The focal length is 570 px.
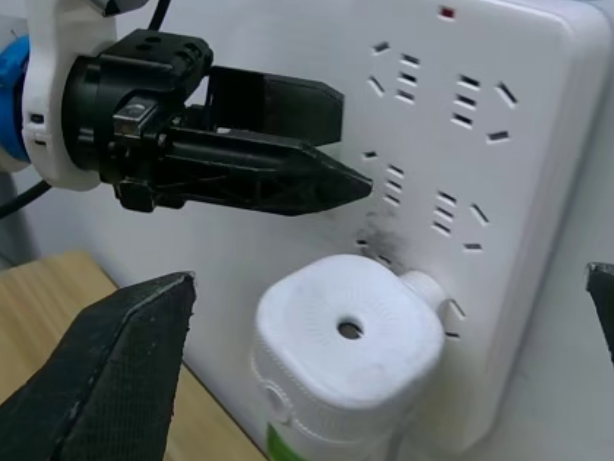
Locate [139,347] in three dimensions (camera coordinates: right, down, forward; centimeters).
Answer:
(-2.3, 1.6, 8.0)

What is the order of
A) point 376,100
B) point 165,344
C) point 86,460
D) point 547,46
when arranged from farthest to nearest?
point 376,100 → point 547,46 → point 165,344 → point 86,460

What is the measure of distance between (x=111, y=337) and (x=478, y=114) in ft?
0.408

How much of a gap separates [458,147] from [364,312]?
0.058 meters

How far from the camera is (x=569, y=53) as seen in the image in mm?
135

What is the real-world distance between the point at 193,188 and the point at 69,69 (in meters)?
0.059

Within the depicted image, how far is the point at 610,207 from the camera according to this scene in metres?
0.165

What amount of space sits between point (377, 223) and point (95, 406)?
15.3cm

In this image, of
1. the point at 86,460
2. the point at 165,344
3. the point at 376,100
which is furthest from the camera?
the point at 376,100

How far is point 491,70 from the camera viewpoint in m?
0.154

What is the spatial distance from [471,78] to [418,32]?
2.4 centimetres

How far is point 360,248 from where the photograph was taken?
0.221m

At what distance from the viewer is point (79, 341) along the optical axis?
0.074 metres

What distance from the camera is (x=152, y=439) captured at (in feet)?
0.278

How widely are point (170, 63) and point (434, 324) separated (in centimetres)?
13.0

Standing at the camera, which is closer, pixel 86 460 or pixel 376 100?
pixel 86 460

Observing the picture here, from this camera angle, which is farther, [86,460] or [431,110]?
[431,110]

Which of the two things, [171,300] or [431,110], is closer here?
[171,300]

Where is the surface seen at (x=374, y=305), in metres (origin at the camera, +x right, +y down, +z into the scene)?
(0.022, 0.023, 0.178)

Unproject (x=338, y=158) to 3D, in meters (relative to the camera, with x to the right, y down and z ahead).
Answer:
(0.013, -0.028, 0.222)

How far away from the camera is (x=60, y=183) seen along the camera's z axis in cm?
21.9

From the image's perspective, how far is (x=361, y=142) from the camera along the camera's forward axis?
0.209m

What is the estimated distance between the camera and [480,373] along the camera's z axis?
191 millimetres
